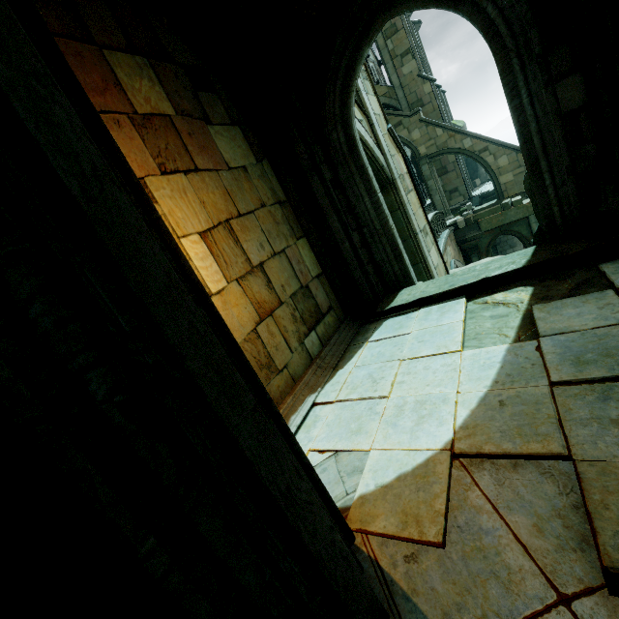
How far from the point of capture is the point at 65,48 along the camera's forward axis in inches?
126

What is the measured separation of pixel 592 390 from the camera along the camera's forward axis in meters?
2.59

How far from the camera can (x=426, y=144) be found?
70.7 feet

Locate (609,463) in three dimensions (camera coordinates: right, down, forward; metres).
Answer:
(1.97, 1.01, 2.03)

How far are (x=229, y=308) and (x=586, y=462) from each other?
367cm

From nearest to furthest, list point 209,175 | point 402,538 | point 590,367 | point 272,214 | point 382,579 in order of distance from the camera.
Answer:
point 382,579, point 402,538, point 590,367, point 209,175, point 272,214

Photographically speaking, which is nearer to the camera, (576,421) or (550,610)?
(550,610)

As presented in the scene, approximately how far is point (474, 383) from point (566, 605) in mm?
1896

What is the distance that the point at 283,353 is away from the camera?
183 inches

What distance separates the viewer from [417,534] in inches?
86.9

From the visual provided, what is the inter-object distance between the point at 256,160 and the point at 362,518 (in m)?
5.30

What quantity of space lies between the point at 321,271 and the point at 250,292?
82.2 inches

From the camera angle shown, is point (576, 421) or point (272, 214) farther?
point (272, 214)

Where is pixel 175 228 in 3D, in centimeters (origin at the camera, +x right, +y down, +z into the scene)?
(-160, -97, 371)

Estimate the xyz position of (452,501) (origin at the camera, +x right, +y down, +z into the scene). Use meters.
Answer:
(1.07, 1.44, 2.33)

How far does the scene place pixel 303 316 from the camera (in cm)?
527

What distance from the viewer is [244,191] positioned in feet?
16.0

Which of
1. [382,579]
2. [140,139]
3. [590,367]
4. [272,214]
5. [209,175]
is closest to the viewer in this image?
[382,579]

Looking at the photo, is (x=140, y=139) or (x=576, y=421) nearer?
(x=576, y=421)

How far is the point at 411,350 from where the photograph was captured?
4.47 meters

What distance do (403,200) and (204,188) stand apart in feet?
23.0

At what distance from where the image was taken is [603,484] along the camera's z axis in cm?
192

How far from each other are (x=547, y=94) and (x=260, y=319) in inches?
204
